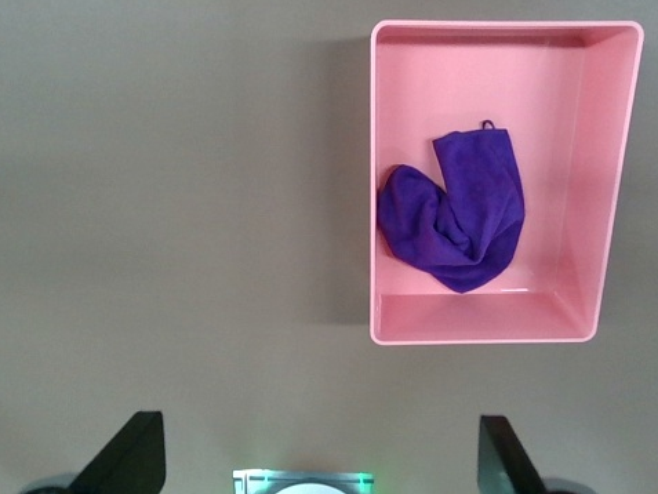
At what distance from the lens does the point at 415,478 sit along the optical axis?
0.758m

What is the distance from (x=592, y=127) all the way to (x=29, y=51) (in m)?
0.596

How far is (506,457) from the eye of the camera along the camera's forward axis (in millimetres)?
123

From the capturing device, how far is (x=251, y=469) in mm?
763

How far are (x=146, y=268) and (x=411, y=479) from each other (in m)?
0.465

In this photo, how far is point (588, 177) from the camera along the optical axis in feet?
1.812

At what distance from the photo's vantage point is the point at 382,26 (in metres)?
0.459

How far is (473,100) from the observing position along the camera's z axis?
0.566 metres

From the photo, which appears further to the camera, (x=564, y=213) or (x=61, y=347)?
(x=61, y=347)

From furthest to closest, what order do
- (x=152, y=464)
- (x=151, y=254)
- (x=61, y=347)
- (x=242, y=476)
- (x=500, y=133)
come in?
(x=242, y=476), (x=61, y=347), (x=151, y=254), (x=500, y=133), (x=152, y=464)

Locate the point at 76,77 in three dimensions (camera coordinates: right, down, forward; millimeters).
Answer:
(-268, -180, 577)

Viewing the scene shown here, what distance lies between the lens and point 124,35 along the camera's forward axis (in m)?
0.559

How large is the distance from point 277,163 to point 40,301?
34.6cm

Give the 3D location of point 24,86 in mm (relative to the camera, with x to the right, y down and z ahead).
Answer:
(-326, -172, 583)

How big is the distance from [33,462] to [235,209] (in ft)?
1.578

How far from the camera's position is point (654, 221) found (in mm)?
607

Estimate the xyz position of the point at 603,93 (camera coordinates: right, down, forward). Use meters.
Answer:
(0.276, -0.155, 0.513)

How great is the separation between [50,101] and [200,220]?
202mm

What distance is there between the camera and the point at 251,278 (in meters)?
0.655

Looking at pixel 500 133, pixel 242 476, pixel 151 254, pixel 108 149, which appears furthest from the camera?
pixel 242 476

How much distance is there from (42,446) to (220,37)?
1.971ft

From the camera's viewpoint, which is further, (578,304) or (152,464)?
(578,304)

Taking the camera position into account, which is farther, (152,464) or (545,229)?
(545,229)
